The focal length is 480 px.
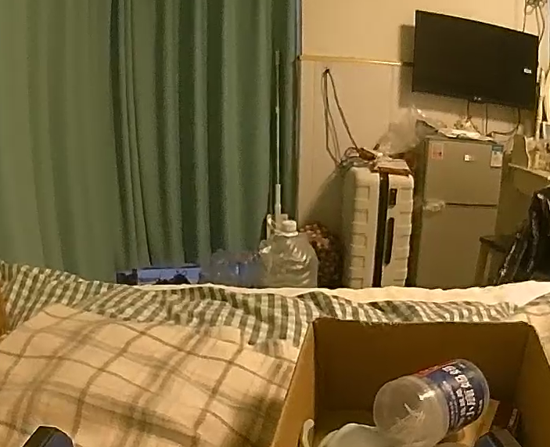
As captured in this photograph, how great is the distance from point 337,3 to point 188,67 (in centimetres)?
81.9

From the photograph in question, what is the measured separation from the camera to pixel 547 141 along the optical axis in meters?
2.25

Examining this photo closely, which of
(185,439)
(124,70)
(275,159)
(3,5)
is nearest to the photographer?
(185,439)

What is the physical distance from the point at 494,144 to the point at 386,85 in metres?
0.62

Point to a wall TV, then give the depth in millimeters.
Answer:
(475,58), 2254 millimeters

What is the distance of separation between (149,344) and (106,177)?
1.89 meters

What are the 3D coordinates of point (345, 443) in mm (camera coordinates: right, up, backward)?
(58, -176, -358)

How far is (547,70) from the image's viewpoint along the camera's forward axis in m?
2.28

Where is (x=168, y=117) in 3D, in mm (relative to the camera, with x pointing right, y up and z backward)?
(-533, 549, -2370)

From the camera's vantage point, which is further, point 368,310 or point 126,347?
point 368,310

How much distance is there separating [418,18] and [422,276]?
4.222 feet

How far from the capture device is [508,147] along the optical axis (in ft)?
7.70

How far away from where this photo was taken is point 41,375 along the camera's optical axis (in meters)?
0.38

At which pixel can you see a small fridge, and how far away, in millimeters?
(456,208), 2104 millimeters

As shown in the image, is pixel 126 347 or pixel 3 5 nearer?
pixel 126 347

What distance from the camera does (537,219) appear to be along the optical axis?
1461 millimetres

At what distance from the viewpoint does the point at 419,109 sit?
236.3cm

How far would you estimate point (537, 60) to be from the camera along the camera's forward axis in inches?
88.89

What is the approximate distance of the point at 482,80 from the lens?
2.29 metres
